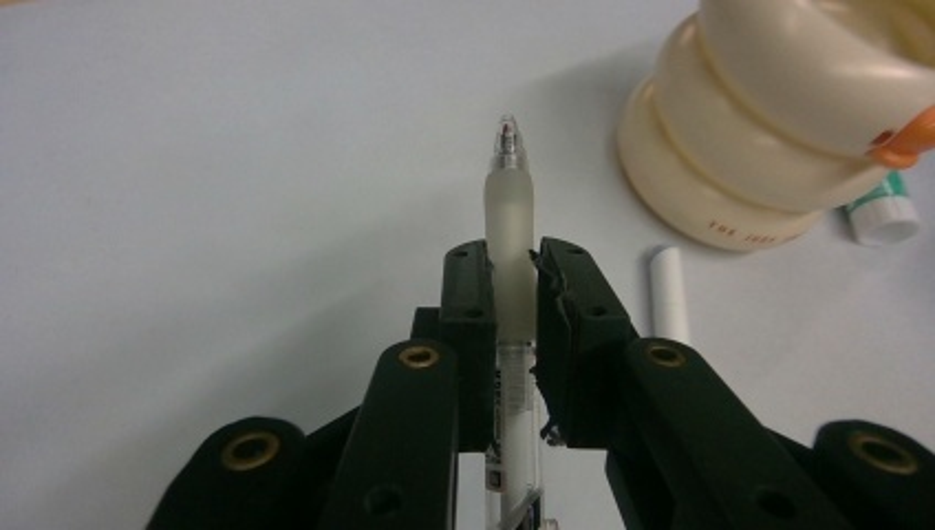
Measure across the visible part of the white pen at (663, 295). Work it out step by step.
Physical size ≈ 1.4 cm
Edge pixels: (648, 297), (683, 294)
Apparent size = √((683 - 648)² + (297 - 294)²) = 35 px
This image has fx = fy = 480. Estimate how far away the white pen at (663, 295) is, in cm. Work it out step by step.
Distance from the camera = focal length · physical size / apparent size = 480 · 1.4 / 35 = 19.2 cm
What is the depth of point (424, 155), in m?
0.21
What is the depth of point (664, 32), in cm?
29.9
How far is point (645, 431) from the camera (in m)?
0.06
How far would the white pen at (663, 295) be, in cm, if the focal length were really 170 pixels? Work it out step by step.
Distance from the camera = focal length · physical size / apparent size = 170 · 1.4 / 35 = 6.8 cm
